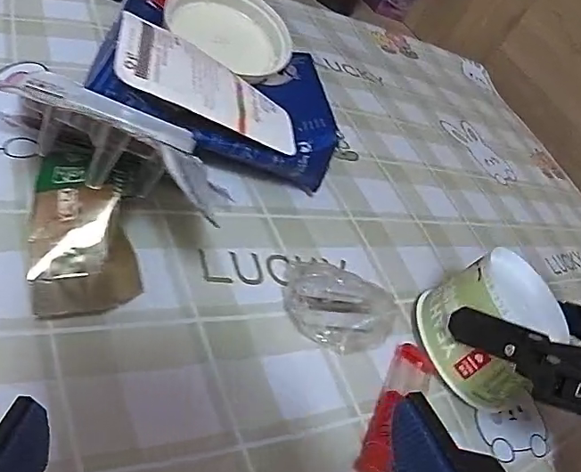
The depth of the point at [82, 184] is 207 mm.
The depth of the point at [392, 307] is 310 mm.
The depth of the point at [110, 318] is 216 mm.
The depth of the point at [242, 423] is 214 mm.
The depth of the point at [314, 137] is 311 mm.
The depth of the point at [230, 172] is 319 mm.
